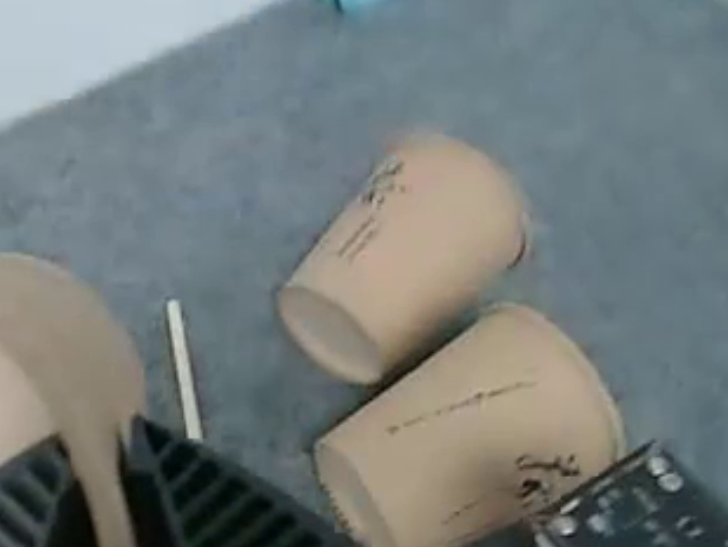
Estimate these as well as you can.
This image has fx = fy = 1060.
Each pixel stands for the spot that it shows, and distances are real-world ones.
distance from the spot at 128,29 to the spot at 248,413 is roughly 26 cm
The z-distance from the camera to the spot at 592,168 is 48 cm.
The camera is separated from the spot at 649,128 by 50 cm.
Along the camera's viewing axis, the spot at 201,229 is 44 cm out.
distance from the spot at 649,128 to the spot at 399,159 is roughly 14 cm
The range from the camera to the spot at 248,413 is 39 cm.
